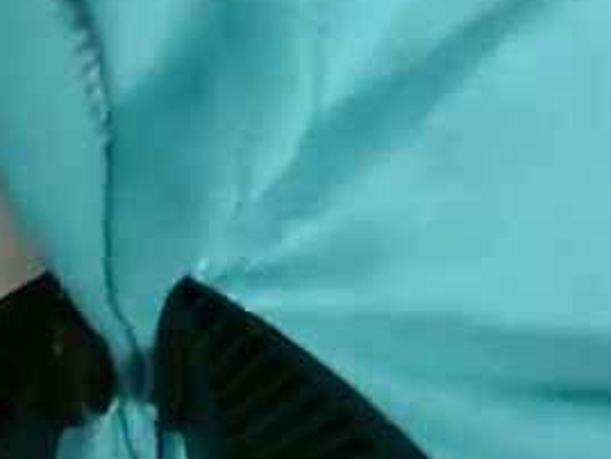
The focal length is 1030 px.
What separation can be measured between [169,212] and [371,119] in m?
0.027

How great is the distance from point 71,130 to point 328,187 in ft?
0.107

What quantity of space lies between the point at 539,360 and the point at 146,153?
0.065 meters

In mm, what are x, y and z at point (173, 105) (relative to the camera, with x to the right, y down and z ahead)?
(-15, -14, 115)

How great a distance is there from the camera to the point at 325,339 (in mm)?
138

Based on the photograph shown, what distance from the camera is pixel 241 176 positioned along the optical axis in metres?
0.120

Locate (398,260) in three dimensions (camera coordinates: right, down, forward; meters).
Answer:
(0.012, 0.004, 0.134)

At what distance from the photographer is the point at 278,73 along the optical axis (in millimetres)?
116

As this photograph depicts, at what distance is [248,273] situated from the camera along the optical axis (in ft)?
0.420

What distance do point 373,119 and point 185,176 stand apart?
0.024 meters

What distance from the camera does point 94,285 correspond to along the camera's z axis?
0.122 m

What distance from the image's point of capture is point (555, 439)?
15.9 centimetres

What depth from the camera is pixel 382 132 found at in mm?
126

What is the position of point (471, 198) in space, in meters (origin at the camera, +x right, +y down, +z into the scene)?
(0.020, -0.004, 0.134)

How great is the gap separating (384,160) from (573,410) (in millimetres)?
53

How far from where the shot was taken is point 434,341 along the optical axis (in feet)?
0.473

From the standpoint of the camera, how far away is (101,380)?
4.72 inches
